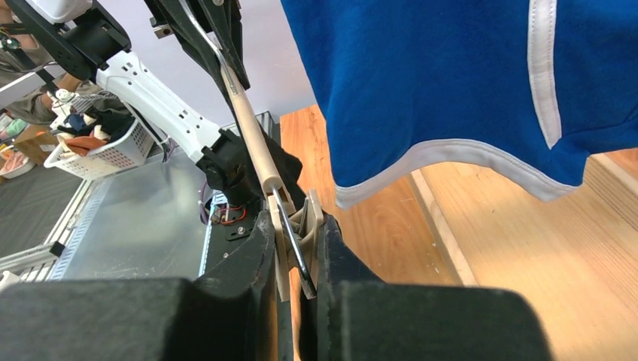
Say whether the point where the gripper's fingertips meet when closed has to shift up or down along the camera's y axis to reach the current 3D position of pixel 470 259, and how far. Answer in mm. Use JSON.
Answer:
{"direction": "down", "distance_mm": 88}

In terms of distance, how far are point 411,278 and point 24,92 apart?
2.803 feet

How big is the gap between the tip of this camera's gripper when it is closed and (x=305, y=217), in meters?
0.012

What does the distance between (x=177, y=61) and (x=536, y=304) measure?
818mm

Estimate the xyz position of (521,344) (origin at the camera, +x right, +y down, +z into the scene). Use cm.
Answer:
(2.0, 1.6, 3.1)

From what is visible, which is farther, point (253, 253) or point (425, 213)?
point (425, 213)

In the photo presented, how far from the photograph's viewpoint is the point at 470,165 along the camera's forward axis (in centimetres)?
53.1

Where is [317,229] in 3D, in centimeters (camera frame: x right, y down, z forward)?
(0.0, 1.9, 12.1)

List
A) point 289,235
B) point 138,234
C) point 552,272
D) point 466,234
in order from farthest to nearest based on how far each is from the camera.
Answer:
point 138,234, point 466,234, point 552,272, point 289,235

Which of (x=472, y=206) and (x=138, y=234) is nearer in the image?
(x=472, y=206)

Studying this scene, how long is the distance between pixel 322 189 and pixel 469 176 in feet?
0.831

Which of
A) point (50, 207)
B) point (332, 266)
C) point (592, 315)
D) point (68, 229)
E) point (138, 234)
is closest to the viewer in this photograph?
point (332, 266)

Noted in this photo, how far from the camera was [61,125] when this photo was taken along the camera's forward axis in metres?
0.887

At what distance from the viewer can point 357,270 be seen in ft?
0.272

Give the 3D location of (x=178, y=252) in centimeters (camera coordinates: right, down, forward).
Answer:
(-26.2, 14.0, 61.4)

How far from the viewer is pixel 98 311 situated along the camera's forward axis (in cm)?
3.2

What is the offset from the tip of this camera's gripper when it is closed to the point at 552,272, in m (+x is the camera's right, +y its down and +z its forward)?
(0.289, 0.093, 0.234)

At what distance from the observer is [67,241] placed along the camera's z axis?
76.0 centimetres

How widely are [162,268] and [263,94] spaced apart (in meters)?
0.476

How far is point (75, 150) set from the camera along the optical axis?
79.7cm

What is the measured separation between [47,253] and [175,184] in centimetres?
31.3

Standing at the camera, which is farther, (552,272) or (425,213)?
(425,213)

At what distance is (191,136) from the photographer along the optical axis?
1.719 ft

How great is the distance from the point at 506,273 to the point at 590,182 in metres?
0.180

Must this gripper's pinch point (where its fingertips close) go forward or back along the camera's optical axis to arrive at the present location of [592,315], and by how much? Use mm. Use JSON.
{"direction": "forward", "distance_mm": 193}

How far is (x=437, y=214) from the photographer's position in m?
0.433

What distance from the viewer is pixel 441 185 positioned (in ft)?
1.716
